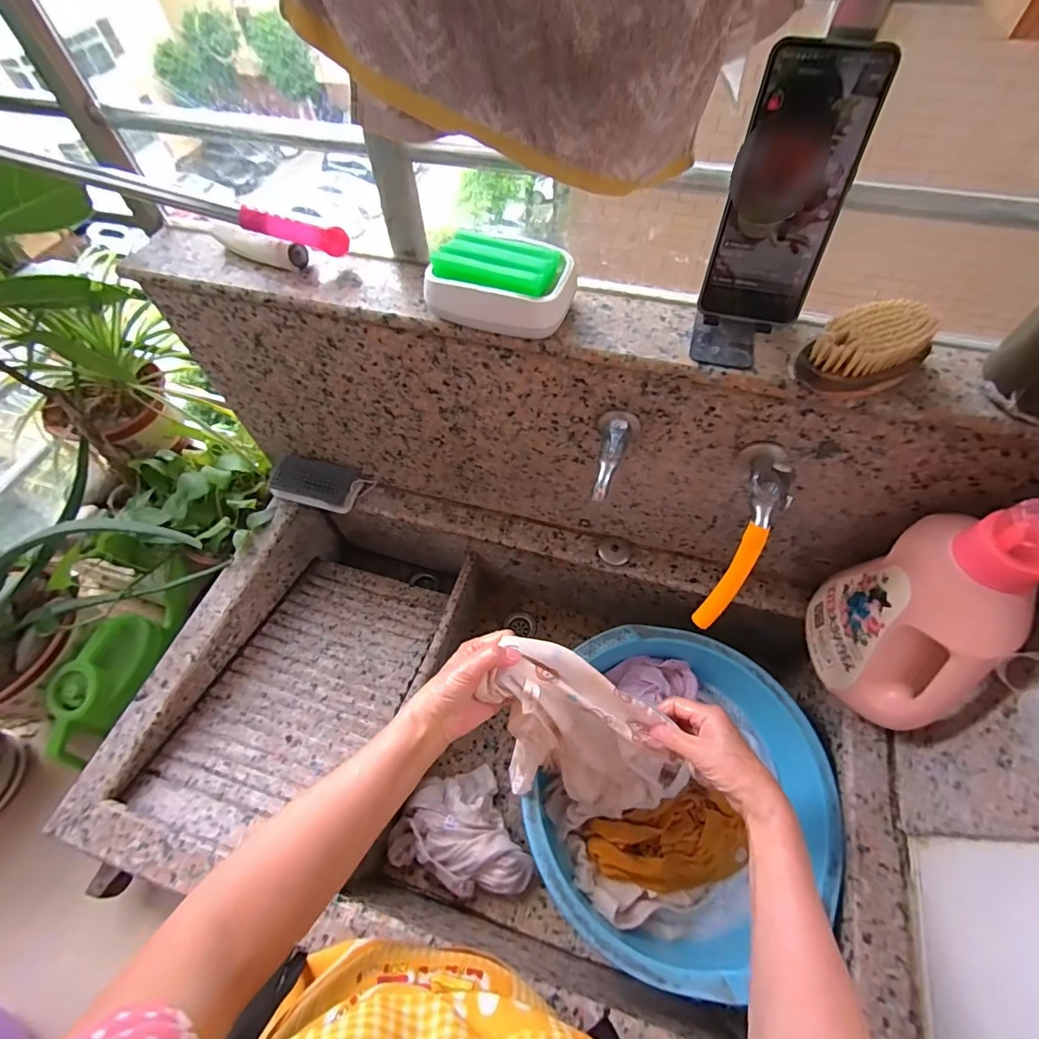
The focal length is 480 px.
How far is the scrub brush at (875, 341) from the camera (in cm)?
39.5
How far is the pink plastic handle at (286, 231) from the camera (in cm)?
49.9
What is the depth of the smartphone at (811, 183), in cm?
34.3
